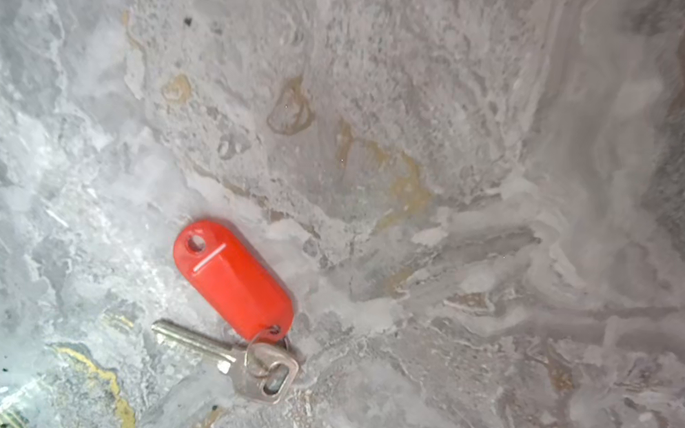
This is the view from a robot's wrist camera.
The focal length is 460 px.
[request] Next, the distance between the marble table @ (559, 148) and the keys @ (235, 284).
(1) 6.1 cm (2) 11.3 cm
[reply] 2
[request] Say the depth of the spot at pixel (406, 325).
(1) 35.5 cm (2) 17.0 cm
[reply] 2
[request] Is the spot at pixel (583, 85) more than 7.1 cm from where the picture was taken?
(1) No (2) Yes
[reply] 2
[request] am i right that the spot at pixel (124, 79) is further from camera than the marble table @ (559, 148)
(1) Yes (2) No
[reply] 2
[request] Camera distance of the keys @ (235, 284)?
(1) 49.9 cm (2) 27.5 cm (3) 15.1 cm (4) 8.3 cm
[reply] 3
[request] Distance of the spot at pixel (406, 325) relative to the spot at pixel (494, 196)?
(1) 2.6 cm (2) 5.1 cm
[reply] 2
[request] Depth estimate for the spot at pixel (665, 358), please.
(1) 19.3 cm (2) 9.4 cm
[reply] 1
